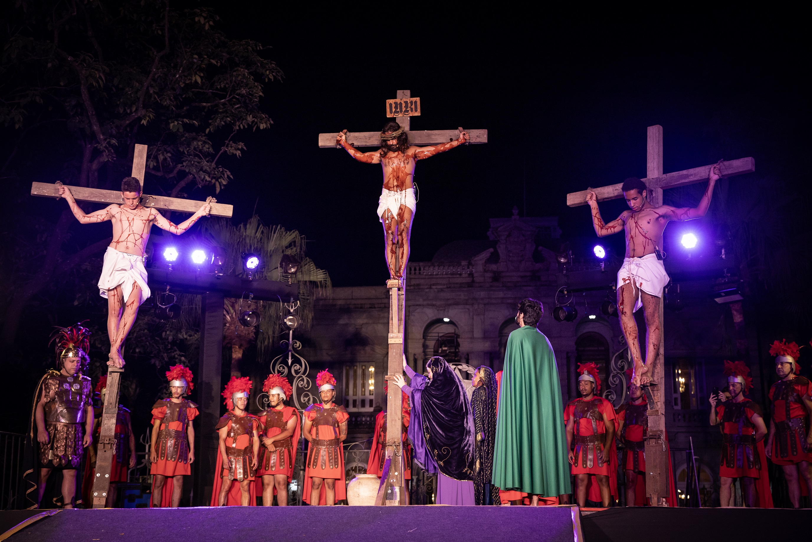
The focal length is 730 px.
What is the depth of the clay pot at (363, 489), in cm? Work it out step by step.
Edges: (347, 489), (378, 489)
True span ≈ 27.6 cm
Apparent span = 378 - 347 = 31 px
Distance from the camera = focal length × true span / apparent span = 730 × 27.6 / 31 = 649.9 cm
